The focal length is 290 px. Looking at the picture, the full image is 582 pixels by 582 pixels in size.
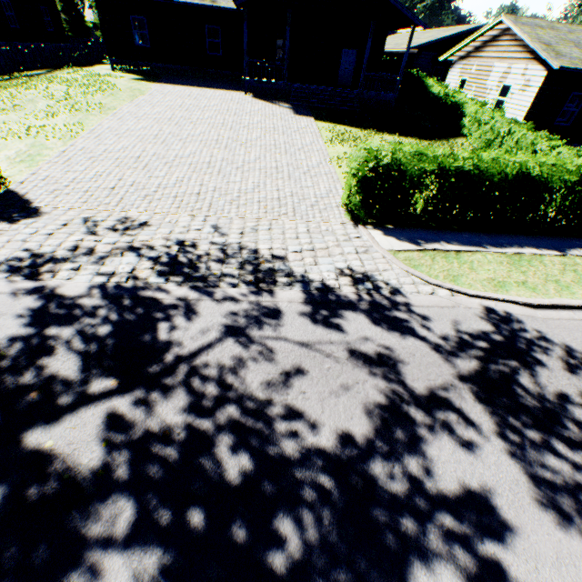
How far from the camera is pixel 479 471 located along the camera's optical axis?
358 centimetres

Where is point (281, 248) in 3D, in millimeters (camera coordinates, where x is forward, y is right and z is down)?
(7086, -233, -1030)

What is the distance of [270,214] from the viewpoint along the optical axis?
8625mm

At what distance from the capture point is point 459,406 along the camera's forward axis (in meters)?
4.26

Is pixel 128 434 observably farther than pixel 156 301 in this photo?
No

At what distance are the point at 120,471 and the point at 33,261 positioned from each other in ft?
16.3

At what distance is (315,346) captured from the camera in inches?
191

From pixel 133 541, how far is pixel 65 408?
187 centimetres

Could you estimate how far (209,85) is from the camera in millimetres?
20234

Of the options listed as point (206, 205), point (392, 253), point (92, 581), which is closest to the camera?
point (92, 581)

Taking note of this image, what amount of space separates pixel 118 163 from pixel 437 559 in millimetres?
12511

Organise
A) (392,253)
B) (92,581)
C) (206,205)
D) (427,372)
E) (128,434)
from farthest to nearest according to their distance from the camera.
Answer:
(206,205) > (392,253) > (427,372) > (128,434) > (92,581)

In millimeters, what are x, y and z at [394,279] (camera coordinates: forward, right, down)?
(6562, 2328, -256)

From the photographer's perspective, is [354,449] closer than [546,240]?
Yes

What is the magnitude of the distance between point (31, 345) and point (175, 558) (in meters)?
3.68

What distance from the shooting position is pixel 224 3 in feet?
63.3

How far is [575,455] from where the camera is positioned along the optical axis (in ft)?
12.6

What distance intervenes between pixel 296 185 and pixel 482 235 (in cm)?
607

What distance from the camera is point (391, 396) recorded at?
14.0 feet

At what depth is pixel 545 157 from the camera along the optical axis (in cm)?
882

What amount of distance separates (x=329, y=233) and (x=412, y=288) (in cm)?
276

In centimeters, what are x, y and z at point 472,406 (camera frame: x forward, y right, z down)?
(428, 267, 169)

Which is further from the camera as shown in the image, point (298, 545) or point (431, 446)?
point (431, 446)
